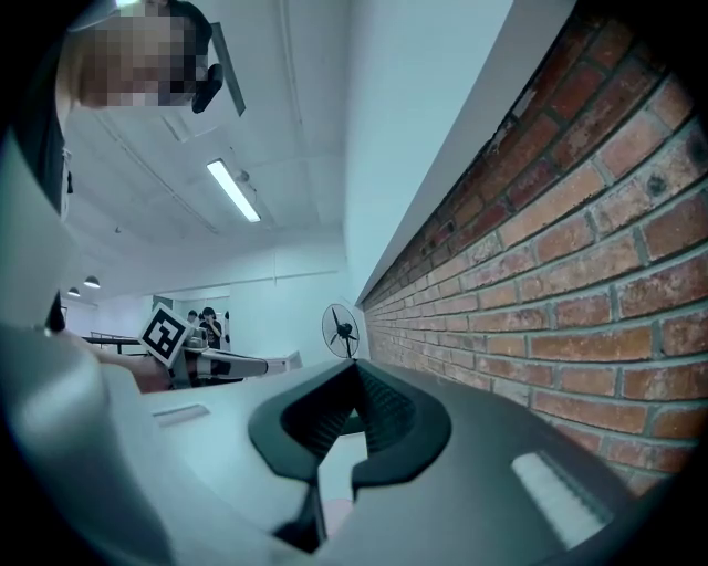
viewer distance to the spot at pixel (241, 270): 3025 mm.
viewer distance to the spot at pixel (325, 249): 3201 mm.
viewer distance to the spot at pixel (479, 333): 378 mm.
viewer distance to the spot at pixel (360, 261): 1509 mm.
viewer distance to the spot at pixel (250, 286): 2950 mm.
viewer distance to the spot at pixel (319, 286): 3001 mm.
